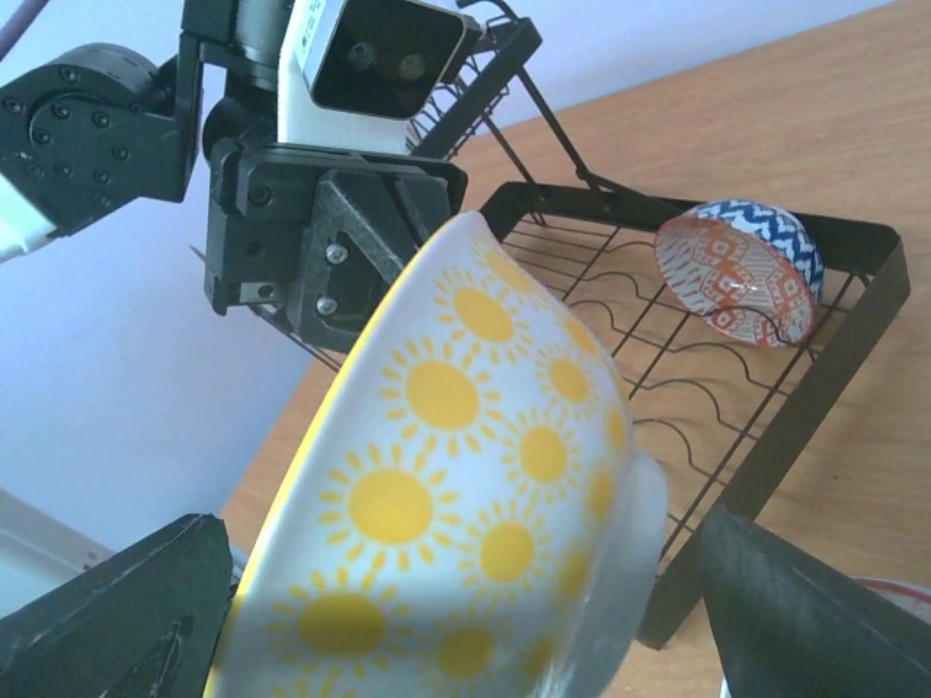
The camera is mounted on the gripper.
Before I do anything, I need to know how wide the top bowl seen at (738, 261) is.
[A] 24.2 cm [B] 5.4 cm [C] 11.4 cm [D] 2.5 cm
C
What depth does the camera see the top bowl seen at (738, 261) at?
[A] 42.3 cm [B] 73.3 cm
A
